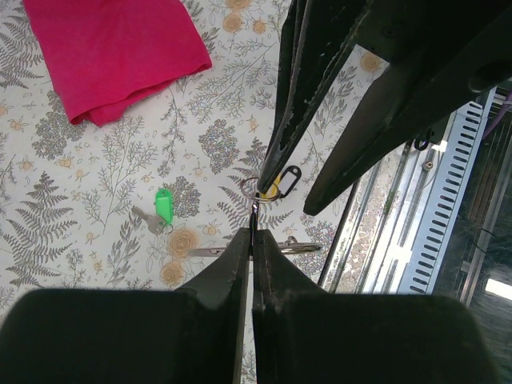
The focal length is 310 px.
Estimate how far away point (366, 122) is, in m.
0.109
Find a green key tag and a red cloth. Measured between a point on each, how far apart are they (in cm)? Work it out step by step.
Green key tag: pixel (164, 196), depth ≈ 41.2 cm
Red cloth: pixel (113, 52), depth ≈ 42.2 cm
Gap across the image ≈ 21.1 cm
Depth gap = 42.2 - 41.2 = 1.0 cm
Total distance = sqrt(gap across the image^2 + depth gap^2) = sqrt(21.1^2 + 1.0^2) = 21.1 cm
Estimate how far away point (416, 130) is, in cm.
9.9
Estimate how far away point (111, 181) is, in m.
0.422
